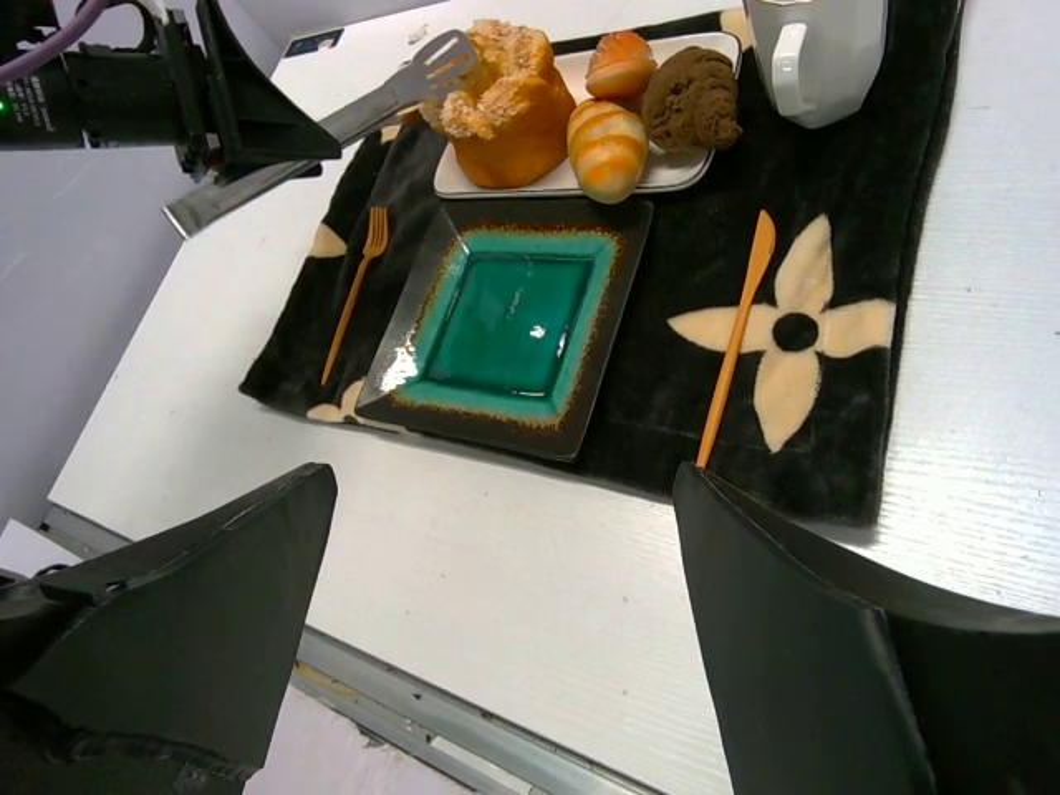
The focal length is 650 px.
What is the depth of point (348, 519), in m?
0.528
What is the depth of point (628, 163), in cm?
45.8
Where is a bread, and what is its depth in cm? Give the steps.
Location: (605, 133)
Endpoints: (568, 151), (646, 151)
Span in pixels = 646 - 568 = 78 px
Actual span ≈ 5.8 cm
Distance from the camera = focal length × actual span / span in pixels = 650 × 5.8 / 78 = 48.3 cm
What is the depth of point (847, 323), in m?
0.390
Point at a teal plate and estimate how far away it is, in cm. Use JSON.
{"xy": [494, 348], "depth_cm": 50.7}
